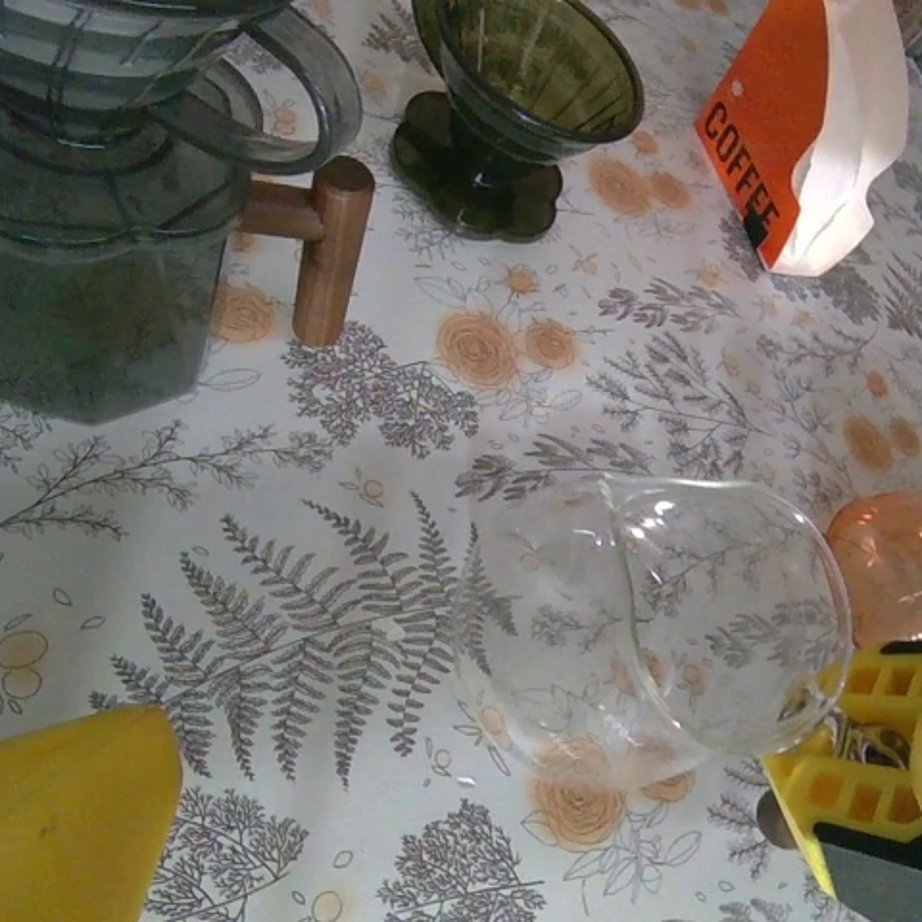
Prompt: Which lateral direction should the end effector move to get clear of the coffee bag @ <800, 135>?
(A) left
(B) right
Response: A

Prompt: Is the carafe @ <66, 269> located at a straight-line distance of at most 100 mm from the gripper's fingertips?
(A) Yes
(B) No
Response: B

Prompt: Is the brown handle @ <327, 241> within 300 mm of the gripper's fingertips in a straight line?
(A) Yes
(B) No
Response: A

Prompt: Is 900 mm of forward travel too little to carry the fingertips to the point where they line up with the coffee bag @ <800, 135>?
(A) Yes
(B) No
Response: B

